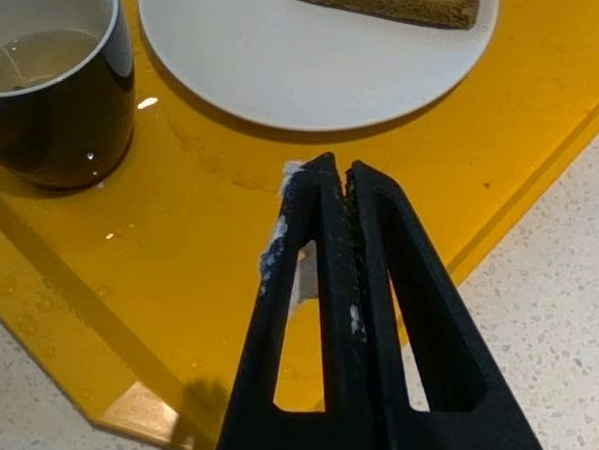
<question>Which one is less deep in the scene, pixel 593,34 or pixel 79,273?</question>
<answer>Pixel 79,273</answer>
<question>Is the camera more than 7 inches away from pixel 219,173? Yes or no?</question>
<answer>Yes</answer>
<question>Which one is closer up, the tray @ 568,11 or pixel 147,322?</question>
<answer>Pixel 147,322</answer>
